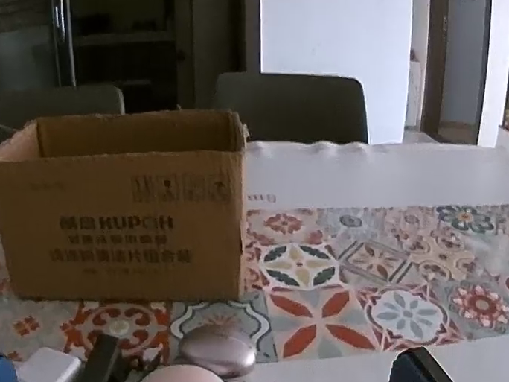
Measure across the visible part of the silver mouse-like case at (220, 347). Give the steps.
Actual span ~ 6.0 cm
Opposite edges: (183, 336), (255, 359)
Span in the image = sqrt((255 - 183)**2 + (359 - 336)**2) = 76 px
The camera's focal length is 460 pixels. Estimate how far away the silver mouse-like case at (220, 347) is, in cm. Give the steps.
Distance from the camera = focal length * actual span / span in the image = 460 * 6.0 / 76 = 36.3 cm
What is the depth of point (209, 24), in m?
1.73
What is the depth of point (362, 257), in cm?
50.2
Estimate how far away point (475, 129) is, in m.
2.78
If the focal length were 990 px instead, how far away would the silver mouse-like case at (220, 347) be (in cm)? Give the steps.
Distance from the camera = focal length * actual span / span in the image = 990 * 6.0 / 76 = 78.2 cm
